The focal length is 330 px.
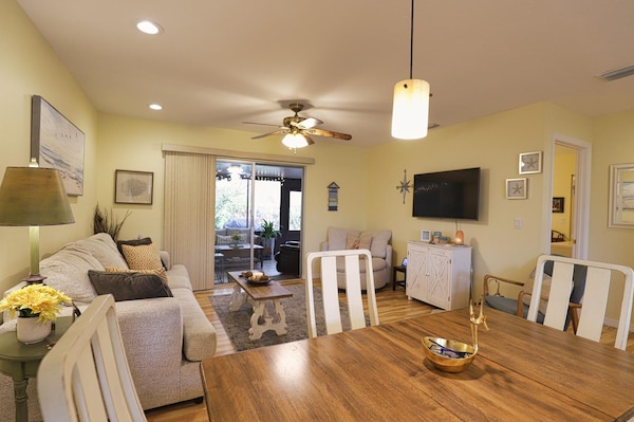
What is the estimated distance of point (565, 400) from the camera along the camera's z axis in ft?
3.25

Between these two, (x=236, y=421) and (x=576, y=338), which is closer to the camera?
(x=236, y=421)

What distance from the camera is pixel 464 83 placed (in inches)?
120

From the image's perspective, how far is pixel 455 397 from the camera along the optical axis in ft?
3.30

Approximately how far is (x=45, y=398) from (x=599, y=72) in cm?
382

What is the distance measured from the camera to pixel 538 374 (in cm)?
114

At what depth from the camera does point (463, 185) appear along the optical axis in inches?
169

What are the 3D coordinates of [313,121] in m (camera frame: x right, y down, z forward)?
(-0.04, -0.93, 3.37)

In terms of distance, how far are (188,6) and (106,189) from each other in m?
3.39

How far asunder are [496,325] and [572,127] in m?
3.32

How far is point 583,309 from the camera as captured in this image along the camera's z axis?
1634 millimetres

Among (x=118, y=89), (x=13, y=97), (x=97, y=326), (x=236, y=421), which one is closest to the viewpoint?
(x=97, y=326)

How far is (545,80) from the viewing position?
293 cm

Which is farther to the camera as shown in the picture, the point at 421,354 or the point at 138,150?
the point at 138,150

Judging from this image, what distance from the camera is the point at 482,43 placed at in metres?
2.33

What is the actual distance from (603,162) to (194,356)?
480 cm

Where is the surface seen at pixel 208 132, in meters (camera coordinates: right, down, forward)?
(-1.66, -1.20, 5.04)

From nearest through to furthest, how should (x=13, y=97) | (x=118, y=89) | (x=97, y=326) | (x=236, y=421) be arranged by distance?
1. (x=97, y=326)
2. (x=236, y=421)
3. (x=13, y=97)
4. (x=118, y=89)

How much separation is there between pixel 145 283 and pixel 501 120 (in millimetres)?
4109

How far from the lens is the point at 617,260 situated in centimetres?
375

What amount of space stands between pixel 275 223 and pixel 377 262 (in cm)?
202

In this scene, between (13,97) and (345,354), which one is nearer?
(345,354)

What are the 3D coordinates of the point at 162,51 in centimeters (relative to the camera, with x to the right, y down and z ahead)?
(-122, -126, 260)
